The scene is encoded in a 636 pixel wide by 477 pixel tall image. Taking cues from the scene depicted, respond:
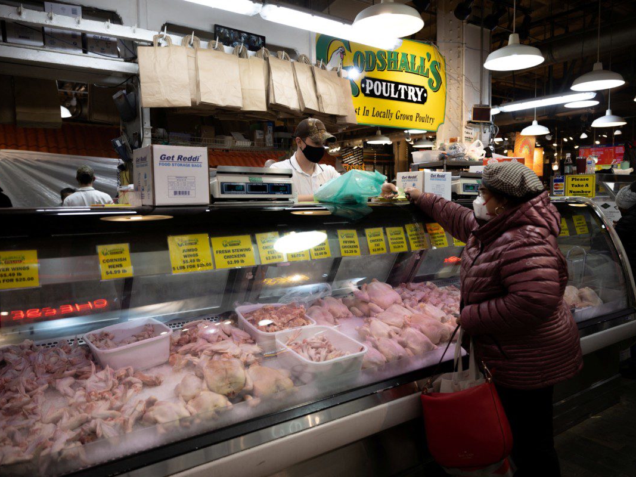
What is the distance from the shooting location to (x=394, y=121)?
6.72 m

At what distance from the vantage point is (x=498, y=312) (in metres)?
2.05

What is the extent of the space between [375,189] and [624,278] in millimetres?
2482

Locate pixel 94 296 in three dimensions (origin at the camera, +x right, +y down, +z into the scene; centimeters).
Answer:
(-117, 30, 222)

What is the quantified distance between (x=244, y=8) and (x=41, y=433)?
3.67 meters

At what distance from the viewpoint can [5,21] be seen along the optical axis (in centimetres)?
408

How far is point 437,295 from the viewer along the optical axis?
3.14 metres

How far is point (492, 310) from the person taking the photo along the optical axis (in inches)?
81.6

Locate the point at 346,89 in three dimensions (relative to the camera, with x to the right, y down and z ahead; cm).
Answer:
(39, -204, 578)

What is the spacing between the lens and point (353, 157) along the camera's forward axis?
1589 centimetres

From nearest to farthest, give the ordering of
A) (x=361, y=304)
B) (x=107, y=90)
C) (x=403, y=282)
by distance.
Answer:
(x=361, y=304)
(x=403, y=282)
(x=107, y=90)

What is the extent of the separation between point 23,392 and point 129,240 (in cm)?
75

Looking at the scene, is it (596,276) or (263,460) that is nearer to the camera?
(263,460)

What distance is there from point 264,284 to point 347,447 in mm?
1075

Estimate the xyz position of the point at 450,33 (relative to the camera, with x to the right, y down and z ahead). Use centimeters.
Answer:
(235, -363, 747)

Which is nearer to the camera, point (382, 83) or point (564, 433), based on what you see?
point (564, 433)

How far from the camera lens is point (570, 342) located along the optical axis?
2.30 m

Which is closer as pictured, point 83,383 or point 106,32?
point 83,383

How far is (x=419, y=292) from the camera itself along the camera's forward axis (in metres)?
3.12

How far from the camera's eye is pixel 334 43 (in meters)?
6.14

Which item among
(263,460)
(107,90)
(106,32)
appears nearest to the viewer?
(263,460)

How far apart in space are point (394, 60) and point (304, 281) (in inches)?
198

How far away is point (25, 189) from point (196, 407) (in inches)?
307
